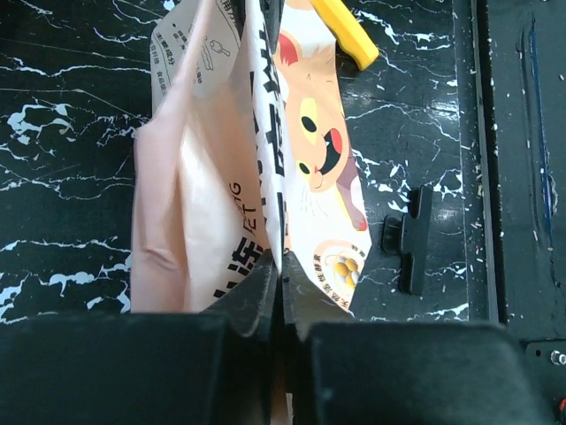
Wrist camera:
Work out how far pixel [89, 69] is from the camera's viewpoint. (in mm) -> 268 millimetres.
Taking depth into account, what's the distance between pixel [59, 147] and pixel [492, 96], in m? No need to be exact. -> 0.41 metres.
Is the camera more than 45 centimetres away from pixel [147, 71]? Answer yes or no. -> No.
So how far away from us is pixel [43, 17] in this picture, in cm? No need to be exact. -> 26 centimetres.
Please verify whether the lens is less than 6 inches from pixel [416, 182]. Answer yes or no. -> No.
